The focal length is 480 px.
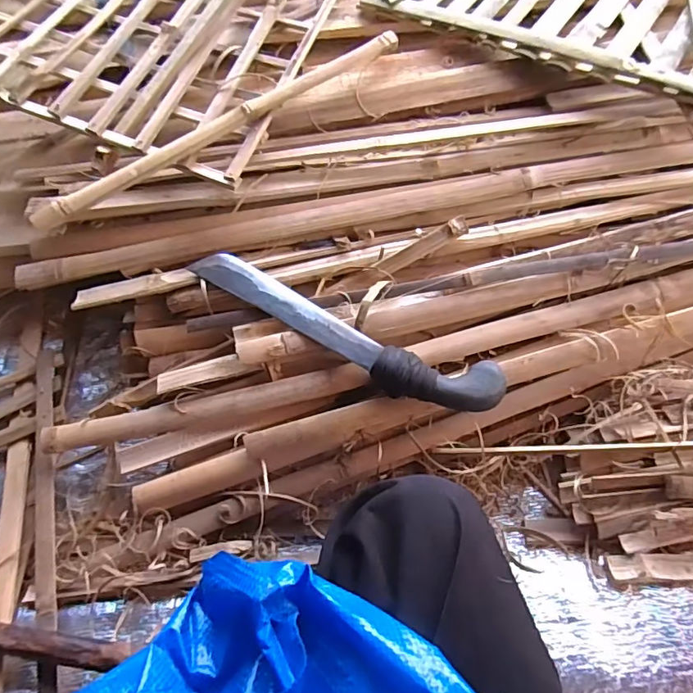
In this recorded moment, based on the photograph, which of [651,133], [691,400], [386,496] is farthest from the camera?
[651,133]

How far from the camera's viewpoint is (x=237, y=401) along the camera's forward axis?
22.05 inches

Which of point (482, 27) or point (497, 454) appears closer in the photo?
point (497, 454)

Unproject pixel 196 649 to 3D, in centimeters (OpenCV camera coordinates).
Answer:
(-12.1, 24.4, 39.4)

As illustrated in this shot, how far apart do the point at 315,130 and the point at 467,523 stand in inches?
19.97

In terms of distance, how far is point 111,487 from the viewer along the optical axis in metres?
0.597

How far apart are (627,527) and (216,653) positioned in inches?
16.58

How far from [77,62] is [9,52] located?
84 mm

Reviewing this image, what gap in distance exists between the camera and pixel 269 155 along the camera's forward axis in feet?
2.033

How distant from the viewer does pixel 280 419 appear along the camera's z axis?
22.06 inches

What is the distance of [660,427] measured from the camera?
51.8 cm

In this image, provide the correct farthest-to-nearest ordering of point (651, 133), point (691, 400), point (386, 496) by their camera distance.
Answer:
point (651, 133), point (691, 400), point (386, 496)

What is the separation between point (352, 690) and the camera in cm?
34.1

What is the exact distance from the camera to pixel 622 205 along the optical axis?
0.593 meters

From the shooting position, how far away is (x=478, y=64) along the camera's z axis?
62.8 centimetres

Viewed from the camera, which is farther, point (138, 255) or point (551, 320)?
point (138, 255)

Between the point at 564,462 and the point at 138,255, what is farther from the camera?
the point at 138,255

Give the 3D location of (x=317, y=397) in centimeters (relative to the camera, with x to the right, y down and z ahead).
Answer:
(-3.3, 5.9, 55.4)

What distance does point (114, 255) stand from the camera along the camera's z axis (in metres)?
0.612

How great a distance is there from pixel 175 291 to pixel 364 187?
270mm

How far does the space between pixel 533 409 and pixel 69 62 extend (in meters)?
0.770

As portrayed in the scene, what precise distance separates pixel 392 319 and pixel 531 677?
34.5 cm

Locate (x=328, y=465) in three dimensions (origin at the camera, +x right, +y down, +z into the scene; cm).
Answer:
(-2.1, 14.0, 56.9)
